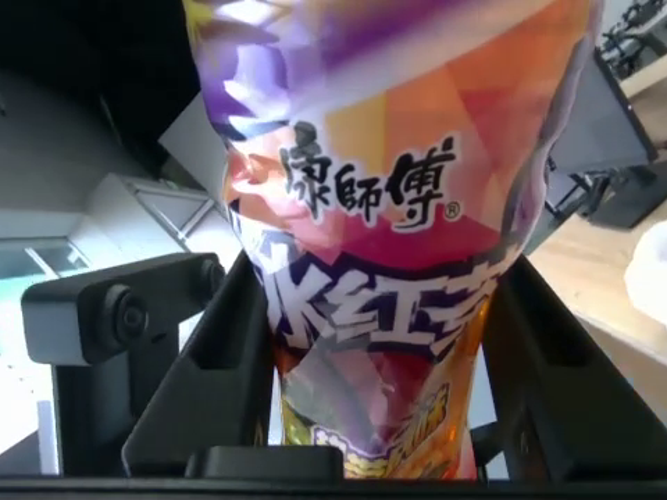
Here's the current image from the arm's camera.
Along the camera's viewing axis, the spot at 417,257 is 7.3 centimetres out.
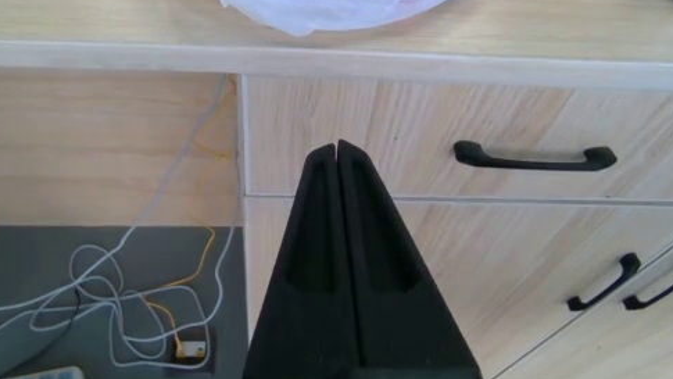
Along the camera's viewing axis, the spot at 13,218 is 113.1 centimetres out.
